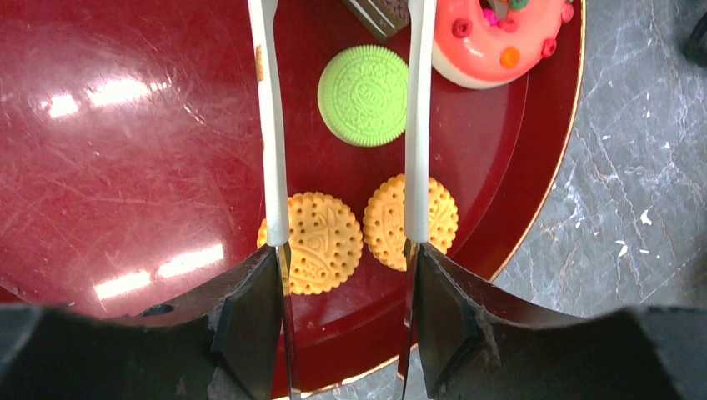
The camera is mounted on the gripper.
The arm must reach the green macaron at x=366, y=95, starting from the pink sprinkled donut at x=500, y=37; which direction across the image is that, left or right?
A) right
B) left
B
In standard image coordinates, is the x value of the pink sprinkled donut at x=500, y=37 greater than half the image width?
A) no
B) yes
B
